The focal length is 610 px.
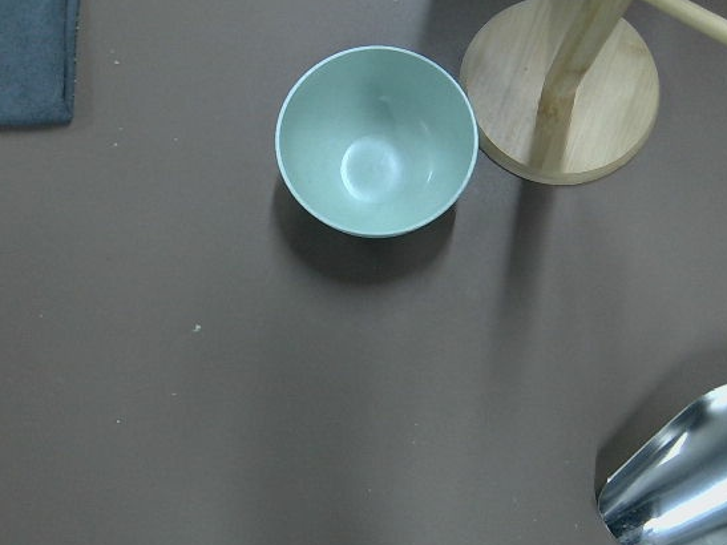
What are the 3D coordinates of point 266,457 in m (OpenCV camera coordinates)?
(-0.067, 0.128, 0.423)

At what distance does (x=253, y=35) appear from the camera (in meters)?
0.489

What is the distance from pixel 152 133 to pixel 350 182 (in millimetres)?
159

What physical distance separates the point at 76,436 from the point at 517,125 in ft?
1.268

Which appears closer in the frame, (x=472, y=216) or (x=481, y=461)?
(x=481, y=461)

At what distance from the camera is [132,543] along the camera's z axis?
0.414 meters

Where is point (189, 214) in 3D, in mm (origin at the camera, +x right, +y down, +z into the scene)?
(-129, -43, 461)

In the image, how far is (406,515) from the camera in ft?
1.353

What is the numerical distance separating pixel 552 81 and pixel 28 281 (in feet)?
1.335

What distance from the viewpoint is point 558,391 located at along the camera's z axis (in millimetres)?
426

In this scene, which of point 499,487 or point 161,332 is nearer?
point 499,487

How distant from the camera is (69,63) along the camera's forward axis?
484 mm

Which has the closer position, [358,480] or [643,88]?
[358,480]

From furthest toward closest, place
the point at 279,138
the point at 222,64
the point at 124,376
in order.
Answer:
the point at 222,64 > the point at 124,376 > the point at 279,138

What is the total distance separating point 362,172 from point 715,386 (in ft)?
0.958

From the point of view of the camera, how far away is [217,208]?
461mm

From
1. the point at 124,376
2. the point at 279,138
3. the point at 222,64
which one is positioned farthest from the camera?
the point at 222,64

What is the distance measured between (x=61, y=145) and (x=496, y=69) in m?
0.335

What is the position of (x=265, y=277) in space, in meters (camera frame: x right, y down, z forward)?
(-0.072, 0.003, 0.449)

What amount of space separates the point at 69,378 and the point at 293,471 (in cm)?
17.3

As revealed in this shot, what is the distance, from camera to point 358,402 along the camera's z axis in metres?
0.429

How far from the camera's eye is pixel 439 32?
48.5cm

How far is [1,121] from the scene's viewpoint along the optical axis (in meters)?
0.471
